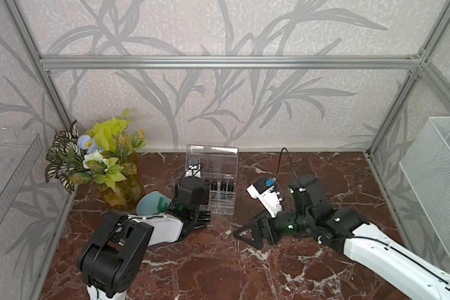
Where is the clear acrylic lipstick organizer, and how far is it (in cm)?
(220, 169), 117.2 cm
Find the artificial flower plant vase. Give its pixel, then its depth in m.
(104, 155), 0.905 m
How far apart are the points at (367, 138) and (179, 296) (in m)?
0.941
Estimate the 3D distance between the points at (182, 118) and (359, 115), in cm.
67.0
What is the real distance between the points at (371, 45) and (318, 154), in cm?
42.7
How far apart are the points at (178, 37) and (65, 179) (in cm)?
53.0
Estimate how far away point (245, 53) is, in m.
0.966
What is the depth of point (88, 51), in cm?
95.5
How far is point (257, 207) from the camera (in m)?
1.060
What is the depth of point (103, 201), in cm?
106.5
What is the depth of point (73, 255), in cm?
94.9
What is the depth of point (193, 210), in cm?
81.2
